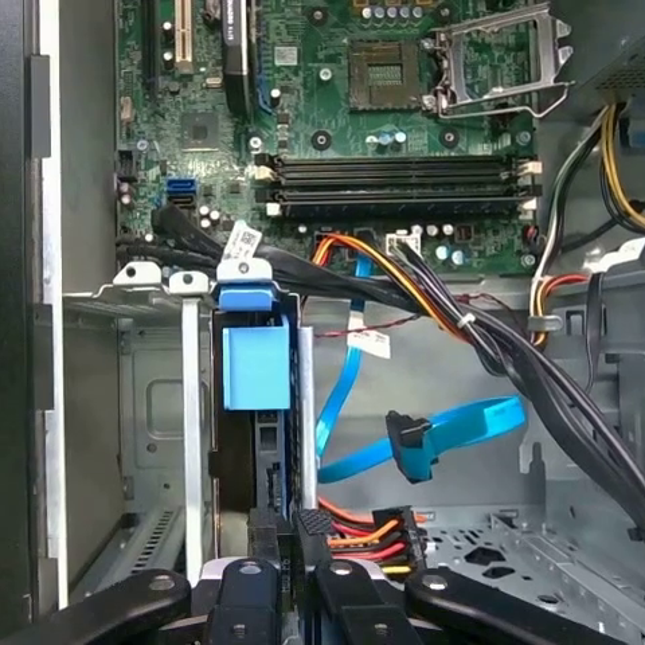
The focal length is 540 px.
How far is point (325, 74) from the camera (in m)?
0.310
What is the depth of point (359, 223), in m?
0.304
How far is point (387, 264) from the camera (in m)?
0.261
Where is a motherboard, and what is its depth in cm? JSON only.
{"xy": [284, 117], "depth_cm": 31.0}
